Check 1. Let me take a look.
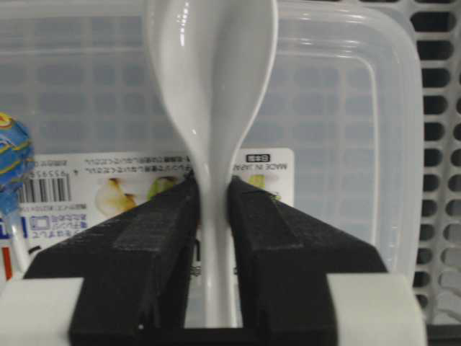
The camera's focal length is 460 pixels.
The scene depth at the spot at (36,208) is 6.4 in.
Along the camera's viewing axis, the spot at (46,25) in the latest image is 6.0 in out.
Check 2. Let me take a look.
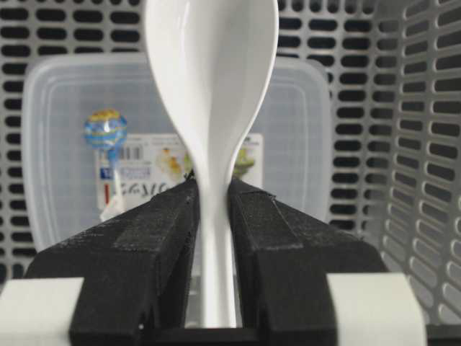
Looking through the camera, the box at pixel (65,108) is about 12.1 in away.
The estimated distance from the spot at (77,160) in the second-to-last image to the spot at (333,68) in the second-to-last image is 3.8 in.
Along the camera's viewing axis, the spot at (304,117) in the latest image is 12.5 in out.
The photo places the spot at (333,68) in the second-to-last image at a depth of 6.4 in.
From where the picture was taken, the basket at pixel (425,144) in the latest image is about 13.1 in away.
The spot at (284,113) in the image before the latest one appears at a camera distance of 6.5 in.
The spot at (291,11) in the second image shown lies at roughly 14.0 in from the camera.
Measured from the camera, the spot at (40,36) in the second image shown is 13.4 in away.
